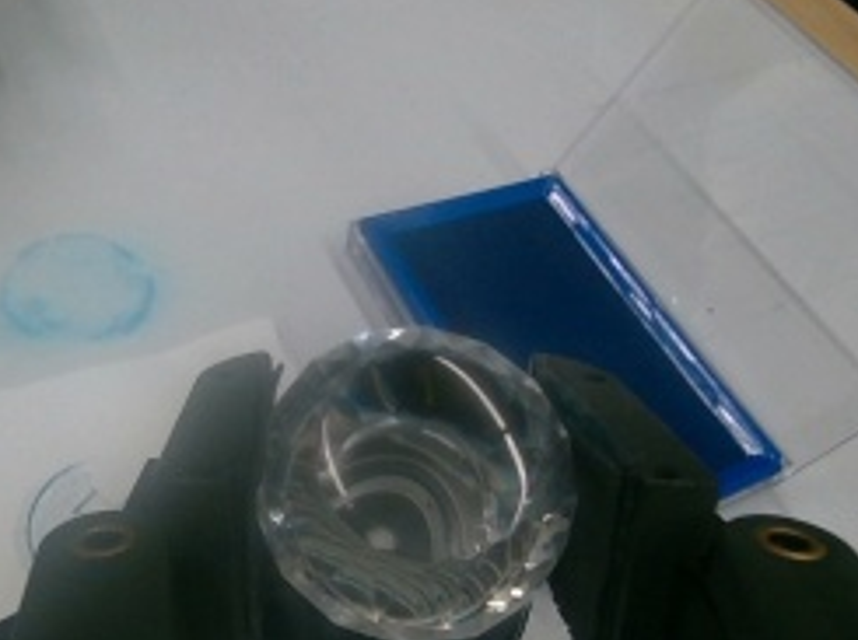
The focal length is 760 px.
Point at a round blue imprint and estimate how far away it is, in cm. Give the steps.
Location: (78, 288)
Opposite edges: (5, 286), (155, 286)
Span in the image = 155 - 5 = 150 px
True span ≈ 4.8 cm
Distance = focal length · true span / span in the image = 760 · 4.8 / 150 = 24.3 cm
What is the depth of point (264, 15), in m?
0.34
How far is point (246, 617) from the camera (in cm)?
8.0
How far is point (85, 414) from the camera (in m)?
0.23
